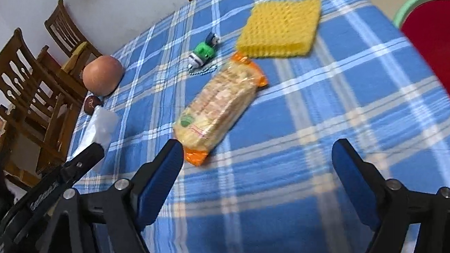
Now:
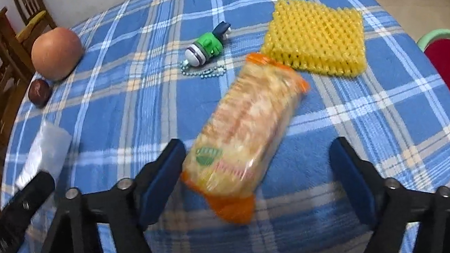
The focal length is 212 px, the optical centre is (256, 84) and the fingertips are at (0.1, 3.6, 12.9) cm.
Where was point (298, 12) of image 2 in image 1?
[266, 12]
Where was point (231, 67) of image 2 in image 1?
[220, 64]
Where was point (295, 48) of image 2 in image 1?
[256, 42]
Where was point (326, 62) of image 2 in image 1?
[280, 47]
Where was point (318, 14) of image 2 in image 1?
[281, 9]
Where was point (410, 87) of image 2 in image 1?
[364, 55]
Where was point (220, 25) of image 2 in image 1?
[208, 35]
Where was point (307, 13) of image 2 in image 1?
[273, 11]
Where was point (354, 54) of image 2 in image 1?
[302, 37]
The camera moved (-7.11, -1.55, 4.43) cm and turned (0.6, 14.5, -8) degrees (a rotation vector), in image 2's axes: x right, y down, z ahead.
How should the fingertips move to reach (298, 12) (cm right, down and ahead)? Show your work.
Same point in image 1: (266, 12)
Lens distortion: small
Without the rotation = (266, 12) rotated by (-0.6, -14.5, 8) degrees = (222, 12)
Disparity in x = 222 − 298 = -76 px
Pixels from centre = 222 − 256 = -34 px
Depth = (focal length × move right − pixels from centre × move ahead) ÷ disparity = (212 × (-7.11) − (-34) × 4.43) ÷ (-76) = (-1507.32 − (-150.62)) ÷ (-76) = -1356.7 ÷ (-76) = 17.9 cm
Right of the camera ≈ 3.8 cm
Down from the camera ≈ -6.4 cm
From the fingertips = (right, down, depth) − fingertips = (3.8, -6.4, 17.9) − (0.1, 3.6, 12.9) = (3.7, -10.0, 5.0) cm
Would the fingertips close on that exact spot? no
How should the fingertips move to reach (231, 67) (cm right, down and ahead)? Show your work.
Same point in image 1: (220, 64)
Lens distortion: small
Without the rotation = (220, 64) rotated by (-0.6, -14.5, 8) degrees = (165, 56)
Disparity in x = 165 − 231 = -66 px
Pixels from centre = 165 − 256 = -91 px
Depth = (focal length × move right − pixels from centre × move ahead) ÷ disparity = (212 × (-7.11) − (-91) × 4.43) ÷ (-66) = (-1507.32 − (-403.13)) ÷ (-66) = -1104.19 ÷ (-66) = 16.7 cm
Right of the camera = (x − centre x) × depth ÷ focal length = (231 − 256) × 16.7 ÷ 212 = -2.0 cm
Down from the camera = (y − centre y) × depth ÷ focal length = (67 − 84) × 16.7 ÷ 212 = -1.3 cm
From the fingertips = (right, down, depth) − fingertips = (-2.0, -1.3, 16.7) − (0.1, 3.6, 12.9) = (-2.1, -4.9, 3.8) cm
Would the fingertips close on that exact spot? no
